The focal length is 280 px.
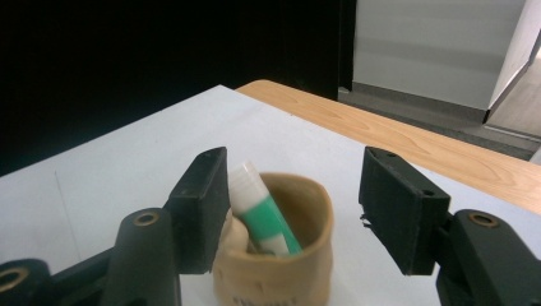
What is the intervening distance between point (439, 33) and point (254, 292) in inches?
61.62

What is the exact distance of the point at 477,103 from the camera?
53.13 inches

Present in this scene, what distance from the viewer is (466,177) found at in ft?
0.937

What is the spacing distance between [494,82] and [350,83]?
29.77 inches

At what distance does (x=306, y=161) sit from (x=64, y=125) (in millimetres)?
526

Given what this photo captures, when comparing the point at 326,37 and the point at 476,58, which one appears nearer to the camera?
the point at 326,37

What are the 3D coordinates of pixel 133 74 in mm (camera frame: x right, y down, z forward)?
(-308, -176, 622)

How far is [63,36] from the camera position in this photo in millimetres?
514

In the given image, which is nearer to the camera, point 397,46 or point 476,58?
point 476,58

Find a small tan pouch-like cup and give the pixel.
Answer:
(281,255)

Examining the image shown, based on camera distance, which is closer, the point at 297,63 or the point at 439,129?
the point at 297,63

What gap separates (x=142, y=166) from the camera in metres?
0.349

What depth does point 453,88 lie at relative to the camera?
139.0 centimetres

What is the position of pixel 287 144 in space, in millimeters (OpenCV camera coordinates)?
(22, -10, 346)

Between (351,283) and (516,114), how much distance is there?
1674 millimetres

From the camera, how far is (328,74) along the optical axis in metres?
1.216

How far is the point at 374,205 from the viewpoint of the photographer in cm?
9.2

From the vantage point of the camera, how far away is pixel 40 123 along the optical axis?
0.533 metres
